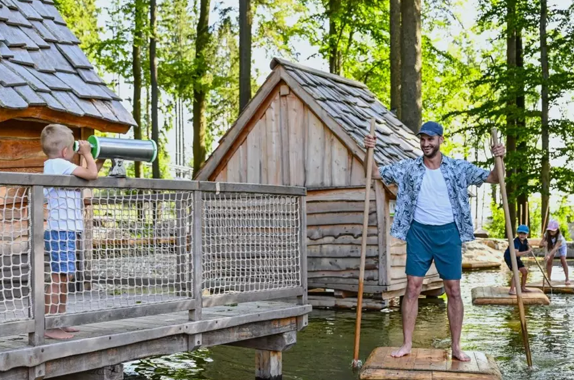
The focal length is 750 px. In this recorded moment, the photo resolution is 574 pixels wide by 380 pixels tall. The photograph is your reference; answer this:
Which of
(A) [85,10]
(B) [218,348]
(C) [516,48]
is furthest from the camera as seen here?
(A) [85,10]

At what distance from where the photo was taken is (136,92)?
84.0 feet

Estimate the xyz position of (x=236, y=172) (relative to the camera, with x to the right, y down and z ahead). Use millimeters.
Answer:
(-1034, -360, 15200)

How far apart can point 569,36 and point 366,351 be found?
60.6ft

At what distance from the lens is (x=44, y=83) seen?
8773 millimetres

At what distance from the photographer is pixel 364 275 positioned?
14.1 metres

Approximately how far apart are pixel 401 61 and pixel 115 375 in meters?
13.5

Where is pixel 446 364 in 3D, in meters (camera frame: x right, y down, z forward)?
(1.60, 1.75, 7.54)

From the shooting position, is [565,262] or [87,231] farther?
[565,262]

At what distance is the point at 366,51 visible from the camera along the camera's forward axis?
30655 mm

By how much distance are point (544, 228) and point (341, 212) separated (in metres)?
8.50

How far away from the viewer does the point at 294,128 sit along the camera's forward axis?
14.3 meters

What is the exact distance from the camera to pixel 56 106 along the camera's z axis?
8418 millimetres

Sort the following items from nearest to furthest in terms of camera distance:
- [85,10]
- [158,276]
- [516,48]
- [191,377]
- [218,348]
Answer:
[158,276], [191,377], [218,348], [516,48], [85,10]

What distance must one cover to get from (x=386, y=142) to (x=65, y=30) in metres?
6.38

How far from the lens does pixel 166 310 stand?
20.2ft

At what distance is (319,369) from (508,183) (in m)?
17.3

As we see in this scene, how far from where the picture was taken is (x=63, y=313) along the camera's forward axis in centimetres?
536

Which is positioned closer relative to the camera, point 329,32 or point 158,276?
point 158,276

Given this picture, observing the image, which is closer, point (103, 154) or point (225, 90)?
point (103, 154)

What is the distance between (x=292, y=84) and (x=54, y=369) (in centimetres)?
931

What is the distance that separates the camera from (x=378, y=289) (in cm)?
1361

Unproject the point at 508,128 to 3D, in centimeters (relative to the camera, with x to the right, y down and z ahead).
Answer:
(707, -195, 2436)
